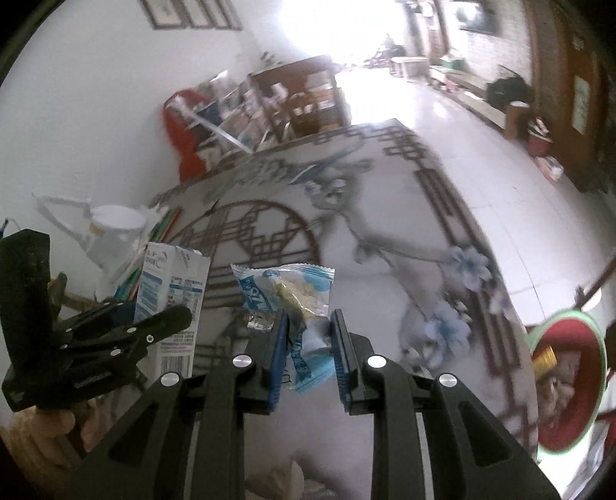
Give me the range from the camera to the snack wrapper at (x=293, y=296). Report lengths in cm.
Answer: 12.5 centimeters
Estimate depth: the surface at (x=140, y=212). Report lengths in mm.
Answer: 560 millimeters
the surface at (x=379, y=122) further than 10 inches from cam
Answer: yes
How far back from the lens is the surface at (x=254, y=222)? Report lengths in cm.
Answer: 42.8 centimeters
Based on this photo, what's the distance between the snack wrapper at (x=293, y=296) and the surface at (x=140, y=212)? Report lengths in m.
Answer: 0.672 meters
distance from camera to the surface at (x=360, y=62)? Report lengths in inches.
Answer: 149.8 inches
